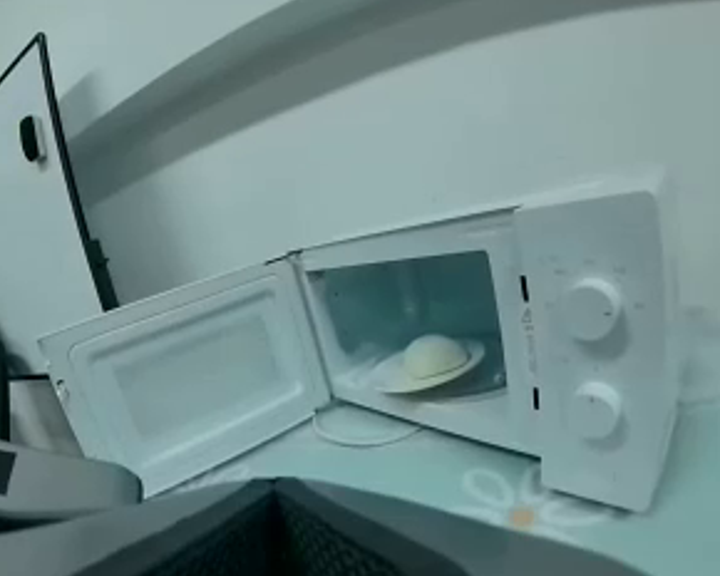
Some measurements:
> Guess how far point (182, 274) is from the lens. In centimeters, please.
About 102.6 cm from the camera.
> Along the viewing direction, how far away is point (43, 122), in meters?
I'd say 0.669 m.
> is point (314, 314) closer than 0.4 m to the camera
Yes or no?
No
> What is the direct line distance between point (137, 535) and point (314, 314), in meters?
My estimate is 0.497 m.
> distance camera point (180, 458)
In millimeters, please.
Around 437 mm.
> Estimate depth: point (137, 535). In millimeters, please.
62 mm from the camera.
